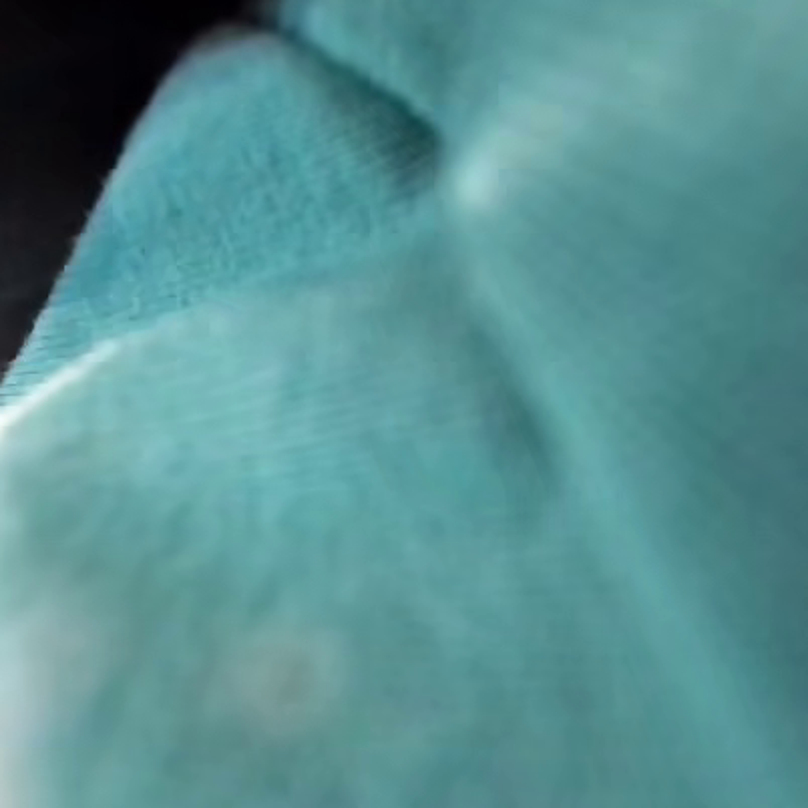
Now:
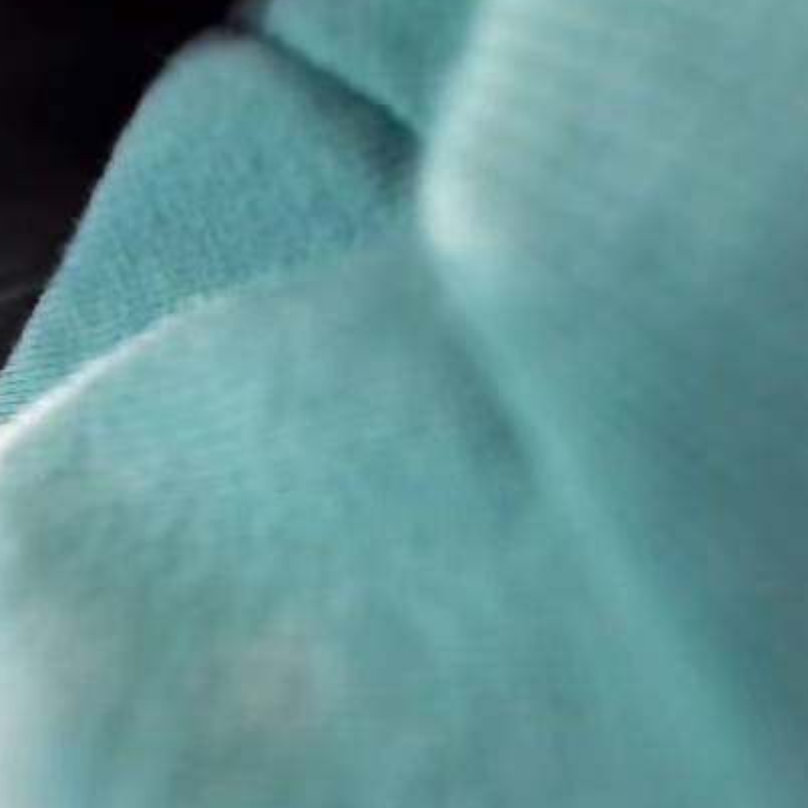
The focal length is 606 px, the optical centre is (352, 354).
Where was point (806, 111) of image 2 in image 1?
out of view
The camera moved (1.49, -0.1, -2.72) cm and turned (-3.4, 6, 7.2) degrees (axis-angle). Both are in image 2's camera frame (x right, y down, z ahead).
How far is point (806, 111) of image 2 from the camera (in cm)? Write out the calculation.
Match in image 1: out of view, so can't triangulate
Depth ≈ 4.0 cm
